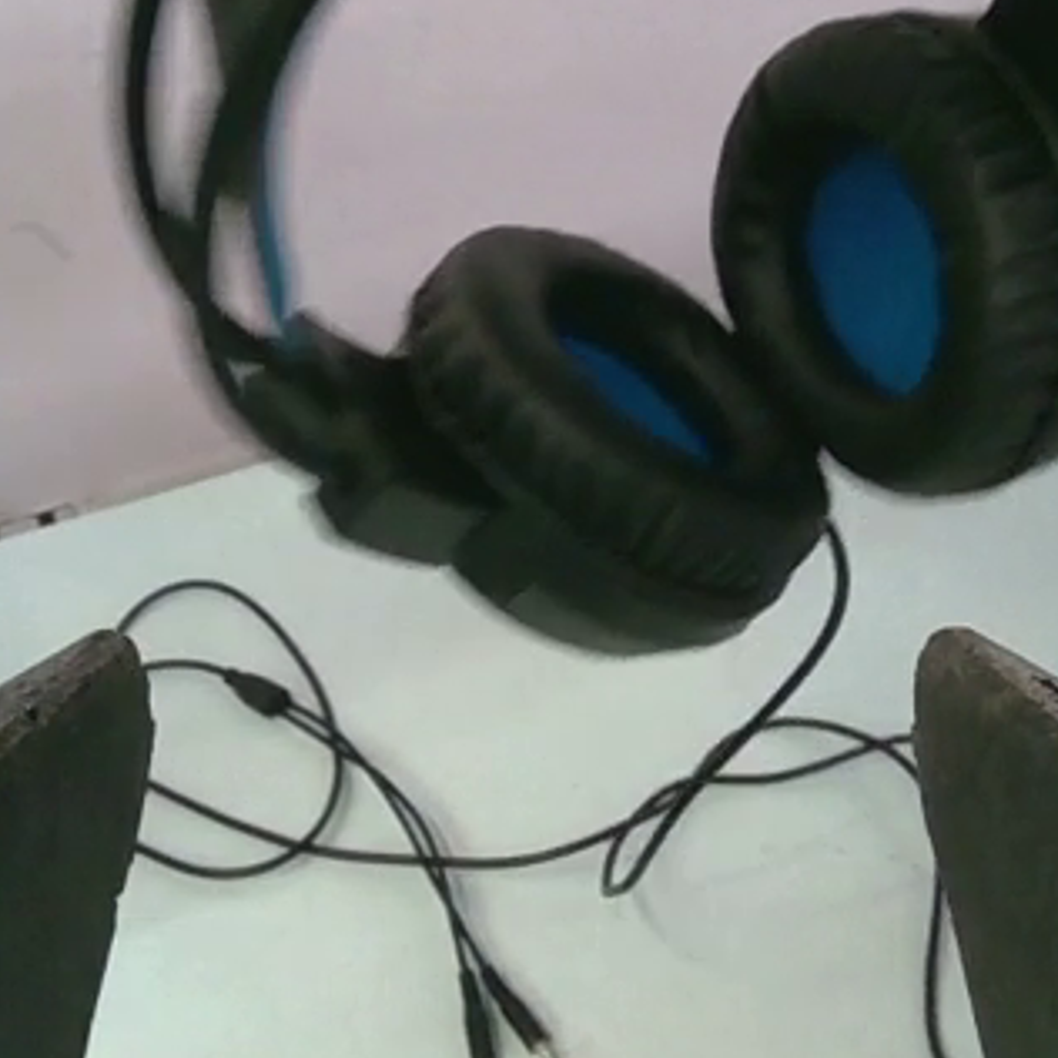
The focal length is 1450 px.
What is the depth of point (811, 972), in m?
0.49
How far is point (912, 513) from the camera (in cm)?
69.2
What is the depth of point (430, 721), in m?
0.60
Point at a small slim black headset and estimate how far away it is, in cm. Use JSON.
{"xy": [574, 453], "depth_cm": 26.7}
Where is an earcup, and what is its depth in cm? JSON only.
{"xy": [898, 185], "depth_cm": 26.8}
